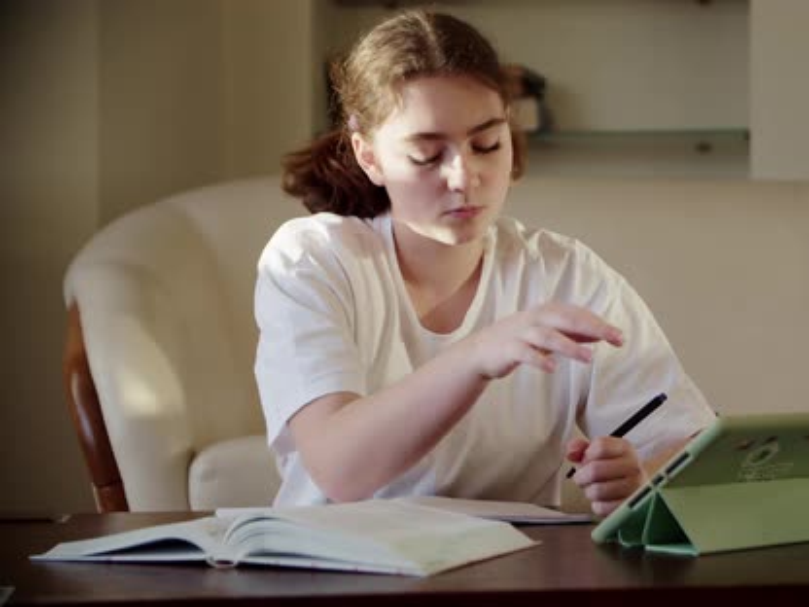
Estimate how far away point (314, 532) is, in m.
1.021
